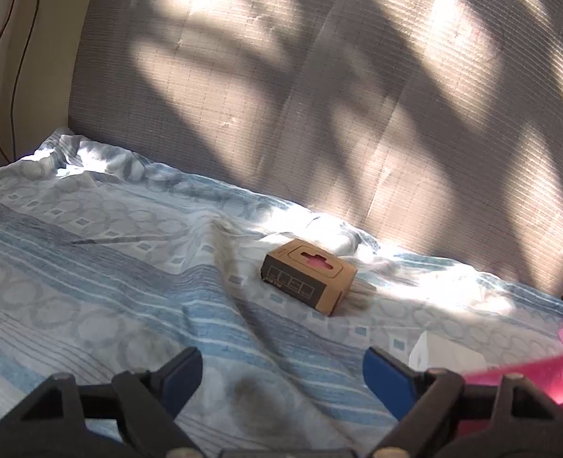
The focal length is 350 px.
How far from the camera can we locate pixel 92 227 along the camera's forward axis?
10.83 inches

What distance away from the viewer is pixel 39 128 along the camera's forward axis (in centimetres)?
40.9

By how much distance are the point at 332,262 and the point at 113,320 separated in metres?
0.186

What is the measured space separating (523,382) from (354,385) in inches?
4.96

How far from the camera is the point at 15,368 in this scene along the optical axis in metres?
0.126

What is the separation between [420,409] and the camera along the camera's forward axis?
7.2 cm

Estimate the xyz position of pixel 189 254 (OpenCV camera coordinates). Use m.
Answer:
(-0.072, 0.019, 0.270)

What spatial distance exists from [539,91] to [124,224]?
19.34 inches

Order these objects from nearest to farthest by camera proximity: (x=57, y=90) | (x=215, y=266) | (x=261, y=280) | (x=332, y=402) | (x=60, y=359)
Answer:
(x=60, y=359) → (x=332, y=402) → (x=215, y=266) → (x=261, y=280) → (x=57, y=90)

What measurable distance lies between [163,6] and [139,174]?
0.704 ft

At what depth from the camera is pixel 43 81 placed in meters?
0.385

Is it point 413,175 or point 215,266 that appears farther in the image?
point 413,175

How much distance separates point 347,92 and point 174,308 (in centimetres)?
29.6

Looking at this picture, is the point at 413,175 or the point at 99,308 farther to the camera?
the point at 413,175

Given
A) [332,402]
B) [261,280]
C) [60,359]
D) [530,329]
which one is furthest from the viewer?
[530,329]

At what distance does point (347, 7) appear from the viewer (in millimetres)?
331

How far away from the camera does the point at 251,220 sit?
0.396 meters

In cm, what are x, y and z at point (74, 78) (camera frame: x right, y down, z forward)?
(-27.9, -21.3, 38.5)

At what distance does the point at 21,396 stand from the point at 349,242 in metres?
0.349

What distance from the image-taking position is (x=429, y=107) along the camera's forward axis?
361mm

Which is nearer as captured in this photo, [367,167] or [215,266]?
[215,266]

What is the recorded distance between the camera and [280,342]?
21.1cm

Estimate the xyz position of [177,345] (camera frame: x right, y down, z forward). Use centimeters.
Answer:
(-5.8, 6.4, 18.2)
